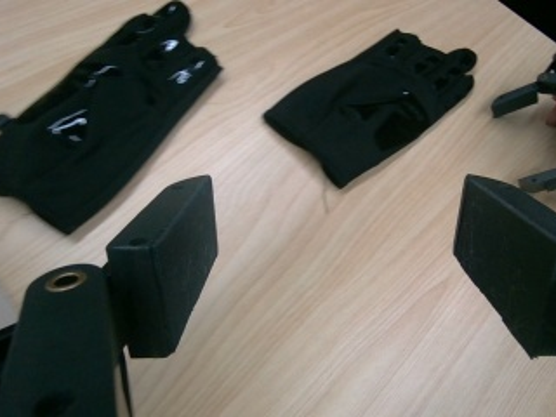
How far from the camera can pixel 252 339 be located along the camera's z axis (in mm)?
243

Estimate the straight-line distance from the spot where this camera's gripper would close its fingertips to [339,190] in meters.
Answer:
0.188

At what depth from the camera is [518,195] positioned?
0.085 m

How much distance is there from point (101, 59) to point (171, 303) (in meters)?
0.289

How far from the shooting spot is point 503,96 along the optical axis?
1.081ft

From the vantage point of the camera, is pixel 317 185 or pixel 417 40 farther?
pixel 417 40

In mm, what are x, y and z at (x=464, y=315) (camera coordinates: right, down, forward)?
(135, 78, 261)

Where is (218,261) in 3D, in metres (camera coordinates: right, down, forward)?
(-0.040, 0.036, 0.263)

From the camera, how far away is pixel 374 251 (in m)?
0.276

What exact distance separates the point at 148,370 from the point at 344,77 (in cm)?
26.5

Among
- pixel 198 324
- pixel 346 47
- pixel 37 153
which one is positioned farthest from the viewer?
pixel 346 47

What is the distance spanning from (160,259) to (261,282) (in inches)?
7.37

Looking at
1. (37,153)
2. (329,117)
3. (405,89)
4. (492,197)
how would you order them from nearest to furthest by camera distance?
(492,197) < (37,153) < (329,117) < (405,89)

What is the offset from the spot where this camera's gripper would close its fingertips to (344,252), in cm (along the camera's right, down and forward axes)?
(2.9, 3.0, 16.3)

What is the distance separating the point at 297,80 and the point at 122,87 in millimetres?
144

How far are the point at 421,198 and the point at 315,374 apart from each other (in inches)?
6.28

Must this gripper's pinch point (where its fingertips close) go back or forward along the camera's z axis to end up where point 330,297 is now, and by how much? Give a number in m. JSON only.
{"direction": "forward", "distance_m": 0.148}

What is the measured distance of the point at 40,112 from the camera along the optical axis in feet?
0.942

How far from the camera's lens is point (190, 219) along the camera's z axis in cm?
9.3

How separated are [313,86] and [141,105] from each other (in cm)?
13.7

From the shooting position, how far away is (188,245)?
3.59 inches

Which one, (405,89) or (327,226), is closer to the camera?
(327,226)

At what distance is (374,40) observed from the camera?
374 millimetres

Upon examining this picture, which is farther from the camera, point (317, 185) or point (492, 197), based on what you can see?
point (317, 185)

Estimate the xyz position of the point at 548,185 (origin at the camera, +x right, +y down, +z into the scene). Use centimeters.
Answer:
(21.8, -1.9, 28.4)

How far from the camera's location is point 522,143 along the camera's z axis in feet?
1.113

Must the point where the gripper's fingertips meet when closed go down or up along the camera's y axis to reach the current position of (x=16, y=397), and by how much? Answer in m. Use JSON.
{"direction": "down", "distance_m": 0.022}
